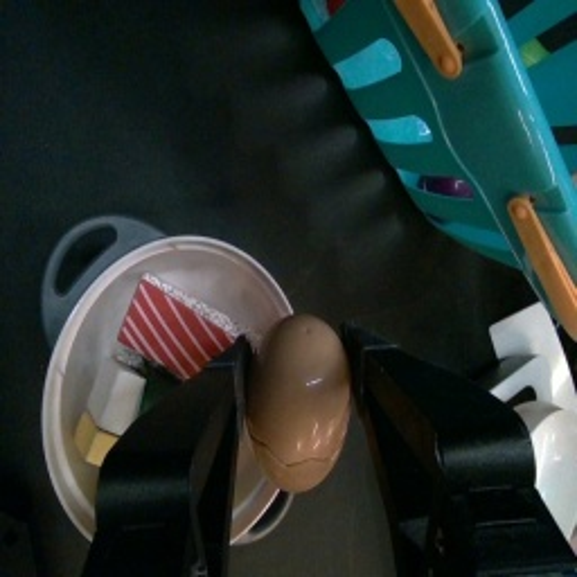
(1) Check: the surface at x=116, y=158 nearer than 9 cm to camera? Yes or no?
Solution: no
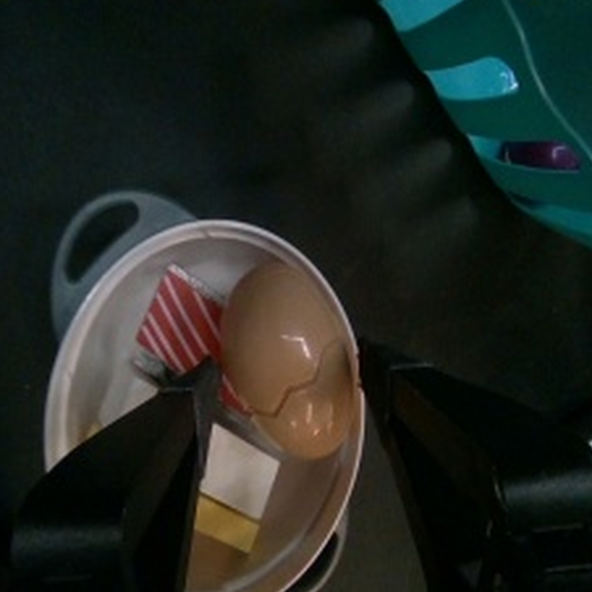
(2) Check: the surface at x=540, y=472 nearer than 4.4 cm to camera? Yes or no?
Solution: no
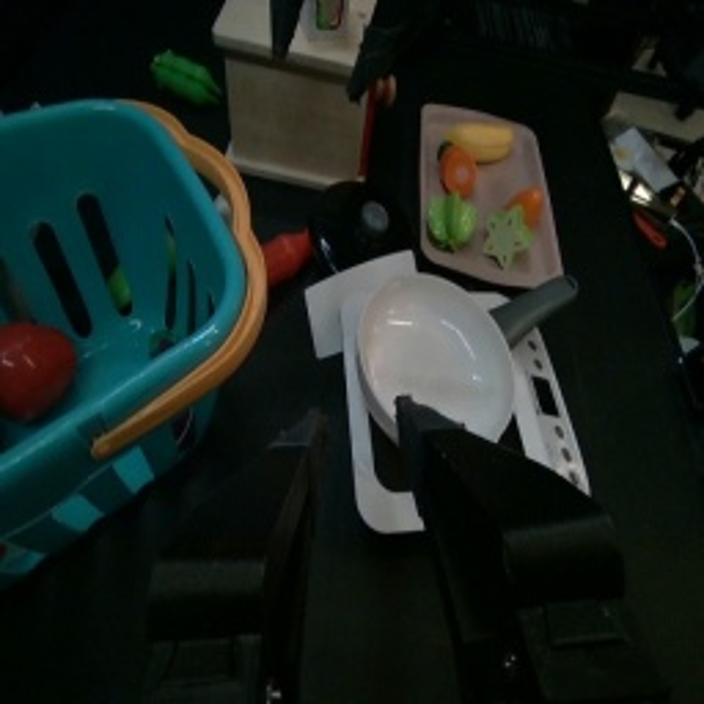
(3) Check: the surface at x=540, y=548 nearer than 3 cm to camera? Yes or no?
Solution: no
